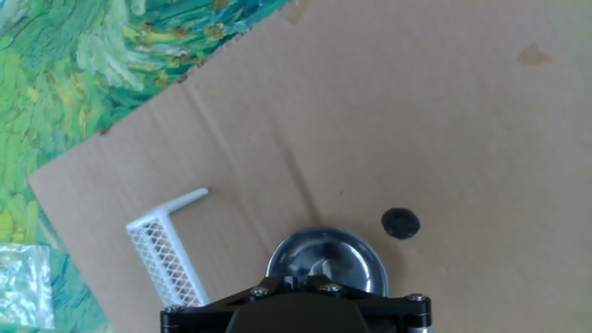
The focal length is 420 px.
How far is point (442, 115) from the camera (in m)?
0.252
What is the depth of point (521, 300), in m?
0.257
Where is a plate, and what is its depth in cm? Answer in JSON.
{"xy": [327, 263], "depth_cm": 26.7}
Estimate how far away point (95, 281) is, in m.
0.323
